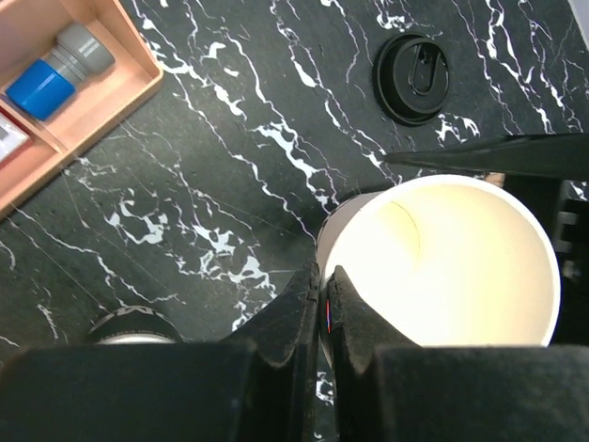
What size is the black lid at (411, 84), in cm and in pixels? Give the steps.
Real size ≈ 8.7 cm
Edge pixels: (411, 32), (411, 125)
Size in pixels = 125 − 32 = 93 px
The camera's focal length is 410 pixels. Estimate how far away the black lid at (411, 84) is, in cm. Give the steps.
Distance from the camera = focal length × real size ÷ size in pixels = 410 × 8.7 ÷ 93 = 38.4 cm
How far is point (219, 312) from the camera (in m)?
0.34
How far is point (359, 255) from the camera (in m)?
0.19
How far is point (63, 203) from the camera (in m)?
0.29
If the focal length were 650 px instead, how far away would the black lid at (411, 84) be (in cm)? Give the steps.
Distance from the camera = focal length × real size ÷ size in pixels = 650 × 8.7 ÷ 93 = 60.8 cm
